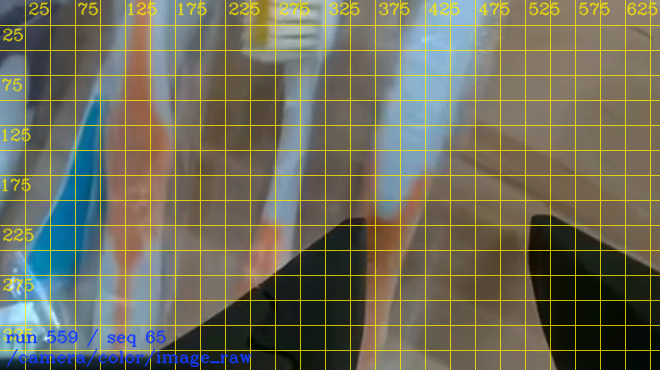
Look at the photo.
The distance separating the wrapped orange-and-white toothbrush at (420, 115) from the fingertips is 1 inch.
